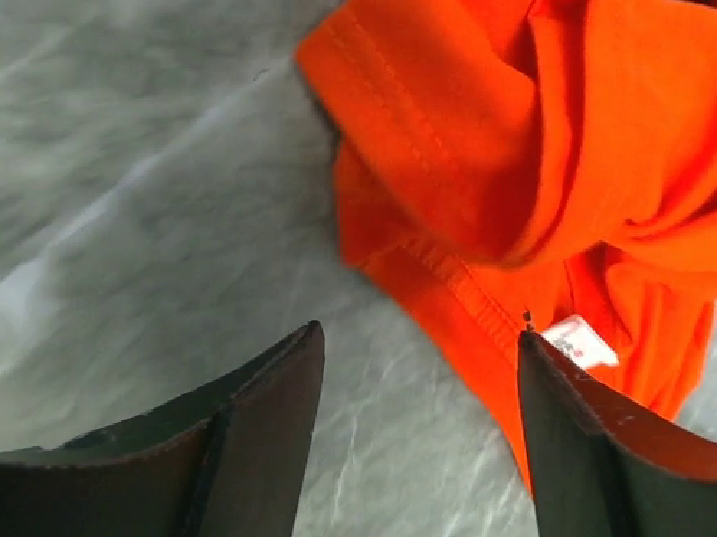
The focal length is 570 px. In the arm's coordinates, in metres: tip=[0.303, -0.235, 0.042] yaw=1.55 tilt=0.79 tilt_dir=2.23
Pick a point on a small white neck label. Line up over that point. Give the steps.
Small white neck label: at (573, 336)
Going straight down, the gripper lands at: (355, 295)
Error right in the image: about 0.082 m
Error up in the image: about -0.032 m
Image right, in the arm's axes = (cos(yaw), sin(yaw)) = (cos(1.55), sin(1.55)) = (0.021, 1.000)
Image up, in the arm's axes = (-sin(yaw), cos(yaw)) = (-1.000, 0.021)
Move = error right * image right + error up * image up = 0.082 * (0.021, 1.000) + (-0.032) * (-1.000, 0.021) = (0.034, 0.081) m
New position = tip + move = (0.303, -0.235) + (0.034, 0.081) = (0.337, -0.154) m
Distance to move = sqrt(0.034^2 + 0.081^2) = 0.088 m
Lined up before the move (within 0.02 m)? 0.088 >= 0.02, so no
